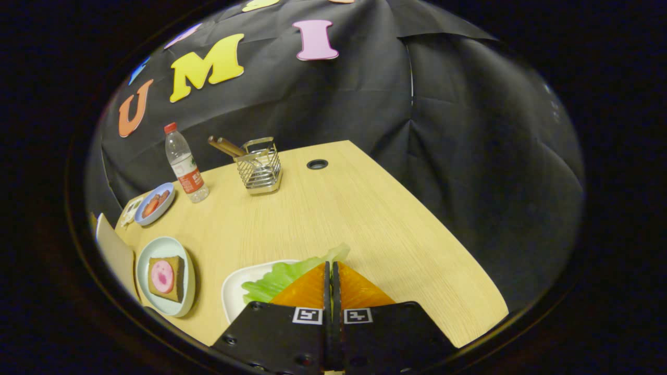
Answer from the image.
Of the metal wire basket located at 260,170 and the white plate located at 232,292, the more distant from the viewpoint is the metal wire basket.
